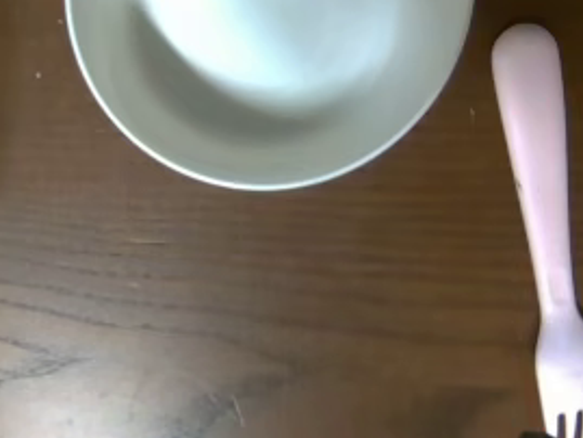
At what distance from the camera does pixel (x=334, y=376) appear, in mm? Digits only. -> 272
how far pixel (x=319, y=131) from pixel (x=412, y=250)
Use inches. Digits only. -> 2.2
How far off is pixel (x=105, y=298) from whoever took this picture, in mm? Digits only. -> 263
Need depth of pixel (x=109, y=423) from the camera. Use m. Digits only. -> 0.269
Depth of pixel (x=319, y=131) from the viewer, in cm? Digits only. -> 25.4
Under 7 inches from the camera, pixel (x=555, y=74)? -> No.
